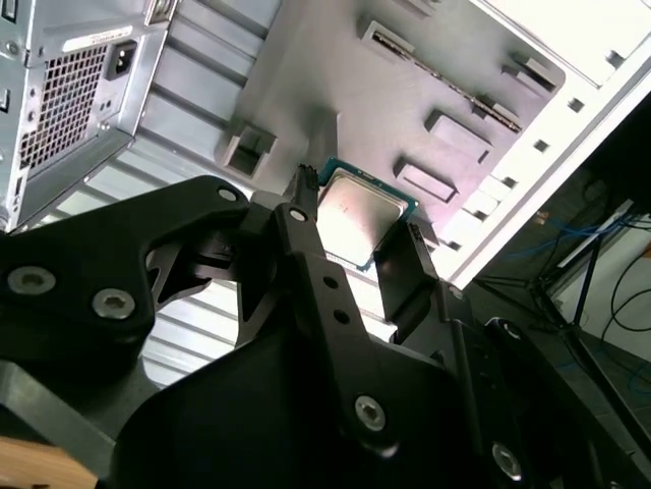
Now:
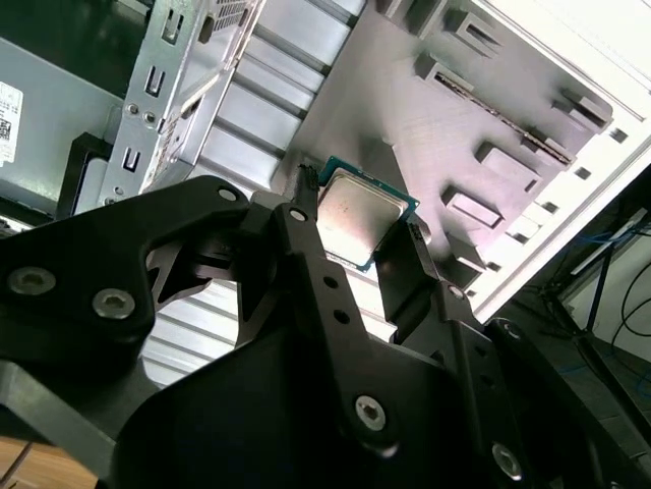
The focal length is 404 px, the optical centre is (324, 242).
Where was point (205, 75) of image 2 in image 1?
[105, 20]
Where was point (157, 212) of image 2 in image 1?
on the gripper
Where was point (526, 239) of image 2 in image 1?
[485, 216]
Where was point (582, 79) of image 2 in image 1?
[531, 42]
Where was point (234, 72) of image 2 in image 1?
[167, 35]
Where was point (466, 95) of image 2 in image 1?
[407, 56]
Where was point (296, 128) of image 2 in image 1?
[237, 97]
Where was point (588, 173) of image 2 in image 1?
[546, 146]
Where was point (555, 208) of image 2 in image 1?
[514, 183]
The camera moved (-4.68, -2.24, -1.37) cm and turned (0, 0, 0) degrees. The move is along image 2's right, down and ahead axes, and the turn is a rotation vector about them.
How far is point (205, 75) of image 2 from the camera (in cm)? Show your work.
Match in image 1: (105, 20)
Lens distortion: small
Corrected for the turn = (105, 20) rotated by (0, 0, 0) degrees = (105, 20)
Parallax in x = 105 - 205 = -100 px
Pixels from centre = 105 - 324 = -219 px
Depth = (focal length · move right - pixels from centre · move ahead) / parallax = (404 · (-4.68) - (-219) · (-1.37)) / (-100) = (-1890.72 - 300.03) / (-100) = -2190.75 / (-100) = 21.9 cm
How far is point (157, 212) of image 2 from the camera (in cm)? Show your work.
Match in image 1: it moves with the camera, so can't triangulate
Estimated depth ≈ 9.0 cm
